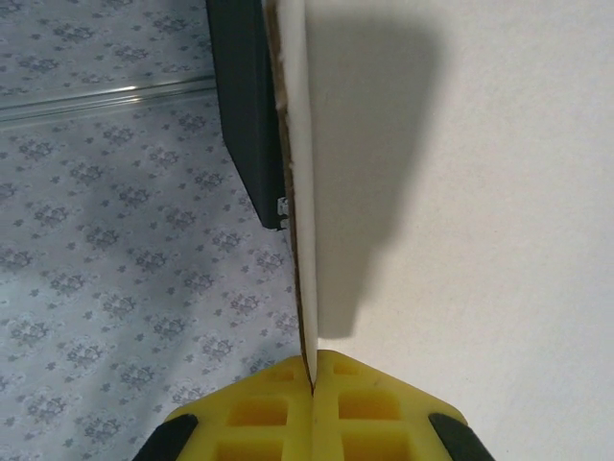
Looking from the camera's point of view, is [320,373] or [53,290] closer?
[320,373]

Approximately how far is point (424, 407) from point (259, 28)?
0.955ft

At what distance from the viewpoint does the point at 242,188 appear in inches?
27.38

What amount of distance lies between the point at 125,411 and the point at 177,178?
0.390m

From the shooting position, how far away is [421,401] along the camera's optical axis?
0.221ft

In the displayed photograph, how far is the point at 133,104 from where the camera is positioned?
26.42 inches

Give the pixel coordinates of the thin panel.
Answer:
[295, 192]

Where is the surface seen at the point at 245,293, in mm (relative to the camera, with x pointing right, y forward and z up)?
(-111, 660, -110)

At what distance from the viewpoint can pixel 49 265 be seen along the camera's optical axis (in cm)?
59.2

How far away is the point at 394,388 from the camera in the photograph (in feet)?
0.236

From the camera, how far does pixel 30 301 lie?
576mm

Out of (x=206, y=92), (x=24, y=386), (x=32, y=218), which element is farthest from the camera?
(x=206, y=92)

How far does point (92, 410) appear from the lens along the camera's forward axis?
0.567 m

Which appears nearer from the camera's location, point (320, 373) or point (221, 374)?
point (320, 373)

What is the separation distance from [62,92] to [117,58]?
0.119m

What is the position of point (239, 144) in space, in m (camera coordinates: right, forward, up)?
(-0.084, 0.459, 0.106)

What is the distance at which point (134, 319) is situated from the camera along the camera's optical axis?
0.608m

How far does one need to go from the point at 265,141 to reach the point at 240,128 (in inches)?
3.41
